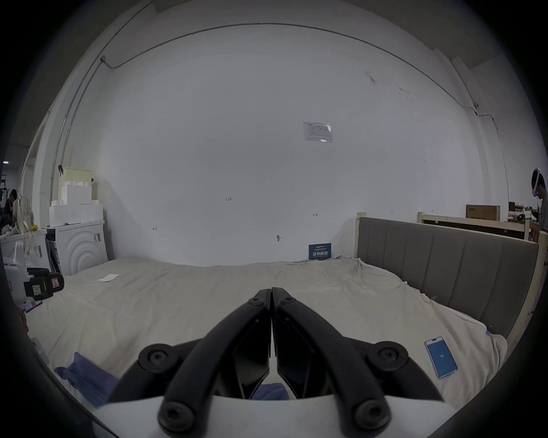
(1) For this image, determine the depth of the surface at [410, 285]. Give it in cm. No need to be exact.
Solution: Approx. 52 cm
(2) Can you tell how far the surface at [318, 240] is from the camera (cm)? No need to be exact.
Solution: Approx. 115 cm
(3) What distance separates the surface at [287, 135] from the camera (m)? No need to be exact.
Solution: Approx. 1.08 m
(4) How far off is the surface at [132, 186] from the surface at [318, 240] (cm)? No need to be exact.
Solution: Approx. 161 cm
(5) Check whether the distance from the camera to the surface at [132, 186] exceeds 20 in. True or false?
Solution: True
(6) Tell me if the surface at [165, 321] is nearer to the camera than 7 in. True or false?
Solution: False
